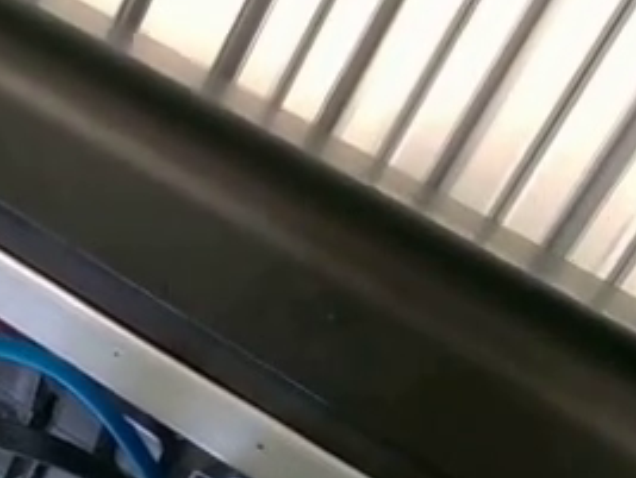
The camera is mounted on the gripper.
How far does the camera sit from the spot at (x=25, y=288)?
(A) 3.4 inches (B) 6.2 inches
(B) 6.2 inches
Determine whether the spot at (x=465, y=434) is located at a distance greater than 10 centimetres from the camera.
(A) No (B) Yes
(B) Yes
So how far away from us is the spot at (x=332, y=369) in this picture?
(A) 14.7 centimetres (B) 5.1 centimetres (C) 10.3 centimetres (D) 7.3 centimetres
(A) 14.7 centimetres
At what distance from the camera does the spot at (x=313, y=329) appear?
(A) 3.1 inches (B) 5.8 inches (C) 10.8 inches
(B) 5.8 inches
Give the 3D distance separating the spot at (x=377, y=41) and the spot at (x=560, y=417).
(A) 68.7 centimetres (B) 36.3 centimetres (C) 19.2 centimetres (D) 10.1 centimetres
(C) 19.2 centimetres
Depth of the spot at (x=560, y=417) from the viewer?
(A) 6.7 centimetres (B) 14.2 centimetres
(B) 14.2 centimetres
